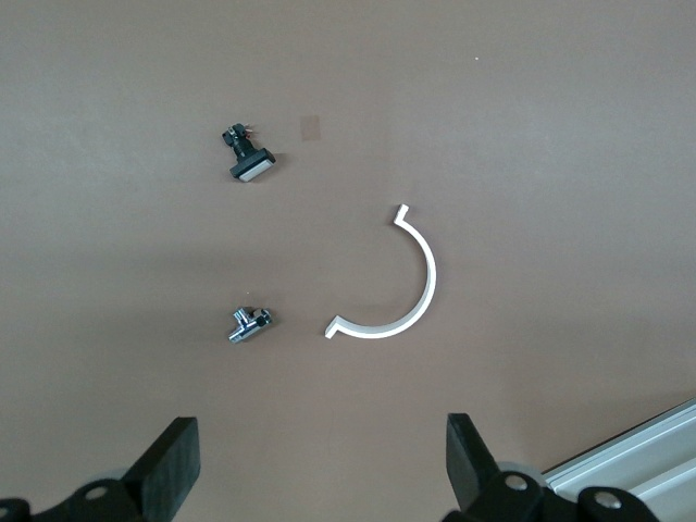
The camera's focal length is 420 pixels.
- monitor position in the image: No monitor in view
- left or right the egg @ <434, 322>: Egg not visible
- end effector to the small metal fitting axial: 37.2 centimetres
